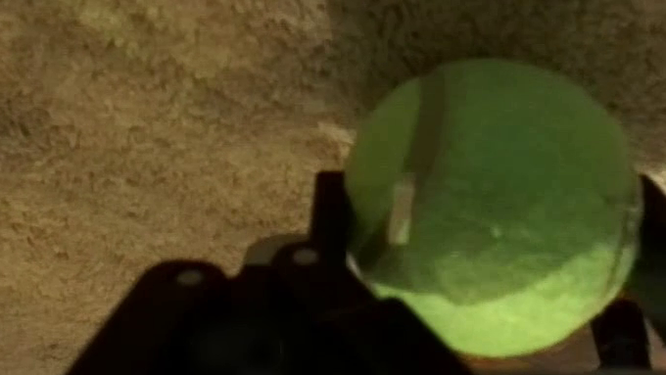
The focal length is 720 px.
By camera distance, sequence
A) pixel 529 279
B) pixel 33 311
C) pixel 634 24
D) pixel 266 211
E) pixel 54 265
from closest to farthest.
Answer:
pixel 529 279 → pixel 634 24 → pixel 266 211 → pixel 54 265 → pixel 33 311

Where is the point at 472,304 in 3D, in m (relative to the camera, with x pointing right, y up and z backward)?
(0.026, -0.021, -0.134)

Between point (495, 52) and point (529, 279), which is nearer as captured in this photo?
point (529, 279)

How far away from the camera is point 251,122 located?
7.24 inches

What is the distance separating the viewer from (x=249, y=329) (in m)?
0.117

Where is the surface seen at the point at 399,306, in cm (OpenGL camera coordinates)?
(0.9, -1.7, -10.2)

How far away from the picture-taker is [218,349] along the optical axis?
11.5 centimetres

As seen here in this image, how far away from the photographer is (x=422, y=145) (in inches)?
5.34

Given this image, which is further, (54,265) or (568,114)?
(54,265)

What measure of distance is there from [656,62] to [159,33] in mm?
114

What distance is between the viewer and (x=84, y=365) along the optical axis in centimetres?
9.7

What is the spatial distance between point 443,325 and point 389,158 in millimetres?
34

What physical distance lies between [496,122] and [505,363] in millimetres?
149

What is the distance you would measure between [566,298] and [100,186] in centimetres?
13.4

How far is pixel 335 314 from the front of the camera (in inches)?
3.99

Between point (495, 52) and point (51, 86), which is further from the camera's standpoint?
point (51, 86)

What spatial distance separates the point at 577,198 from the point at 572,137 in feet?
0.039

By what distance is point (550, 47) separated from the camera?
15.8cm

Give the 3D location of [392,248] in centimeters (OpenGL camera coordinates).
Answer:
(1.1, -1.1, -13.6)

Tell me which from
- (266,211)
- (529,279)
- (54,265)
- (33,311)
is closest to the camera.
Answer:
(529,279)

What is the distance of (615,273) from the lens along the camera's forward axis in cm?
13.6

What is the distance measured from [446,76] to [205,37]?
5.9 cm

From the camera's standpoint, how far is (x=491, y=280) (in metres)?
0.131
